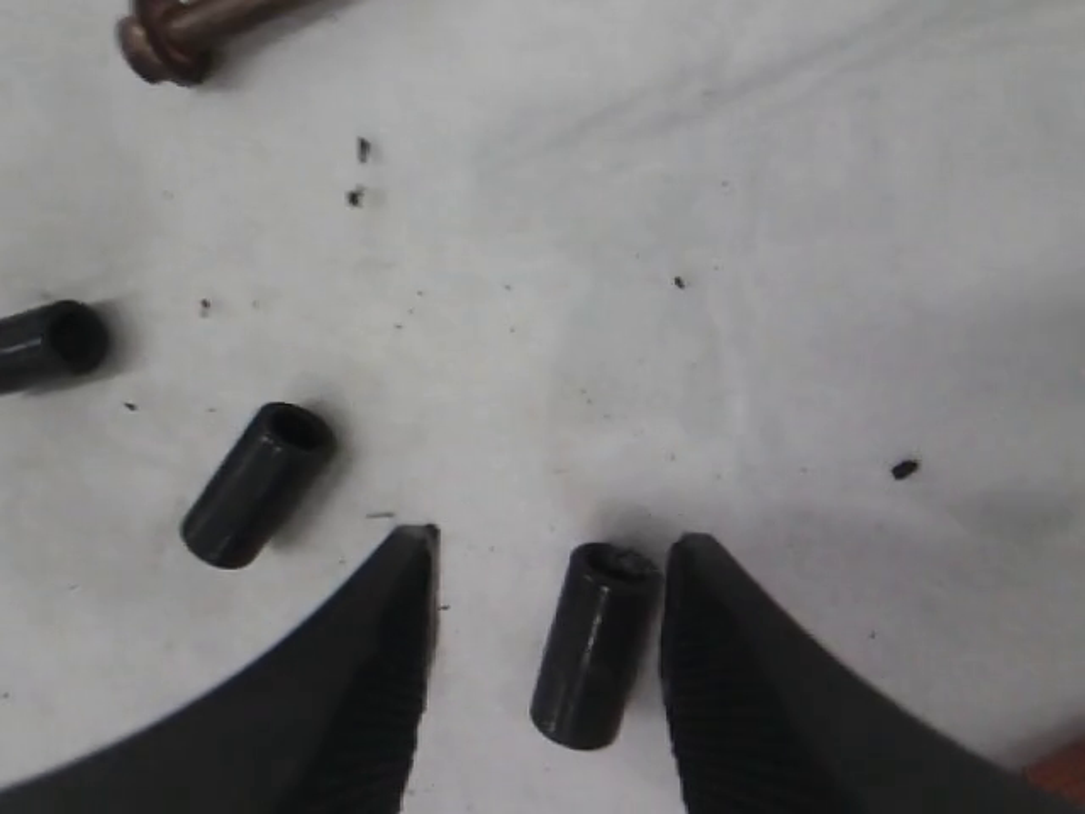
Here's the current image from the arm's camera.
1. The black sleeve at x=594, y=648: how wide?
1.7 cm
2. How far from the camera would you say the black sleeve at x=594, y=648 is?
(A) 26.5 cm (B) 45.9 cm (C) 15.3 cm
(C) 15.3 cm
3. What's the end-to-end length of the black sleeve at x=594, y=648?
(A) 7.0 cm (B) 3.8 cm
(B) 3.8 cm
